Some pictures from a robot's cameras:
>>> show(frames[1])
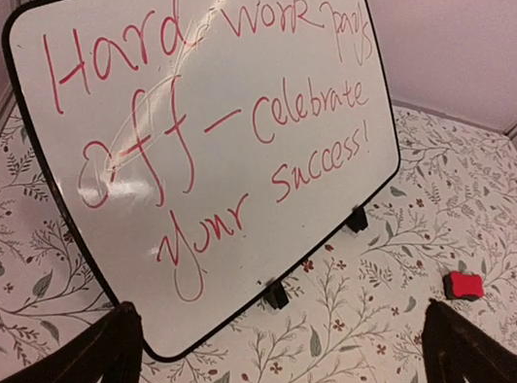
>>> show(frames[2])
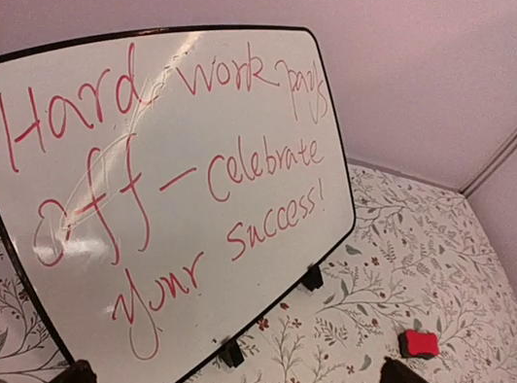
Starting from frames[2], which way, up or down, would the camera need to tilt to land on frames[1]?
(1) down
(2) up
1
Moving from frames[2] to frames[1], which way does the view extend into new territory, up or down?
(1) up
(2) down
2
